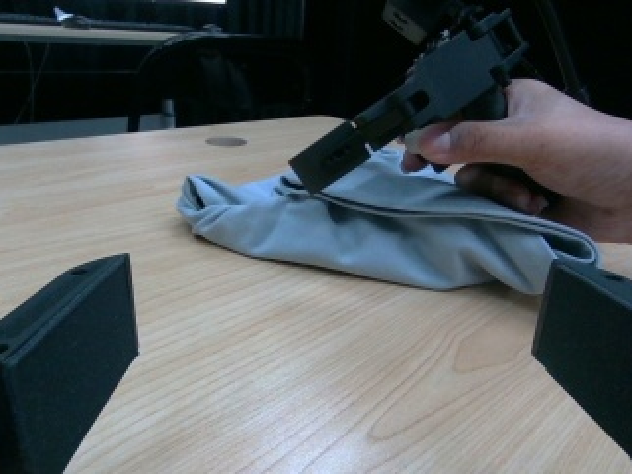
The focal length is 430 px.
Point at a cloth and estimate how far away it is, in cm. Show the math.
Pixel: (394, 228)
Edge pixels: (187, 177), (597, 253)
Size in the image = √((597 − 187)² + (253 − 177)²) = 417 px
True size ≈ 24.0 cm
Depth = focal length × true size ÷ size in the image = 430 × 24.0 ÷ 417 = 24.7 cm
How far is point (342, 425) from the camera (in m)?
0.16
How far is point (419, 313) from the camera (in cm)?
22.8
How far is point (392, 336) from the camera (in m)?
0.21
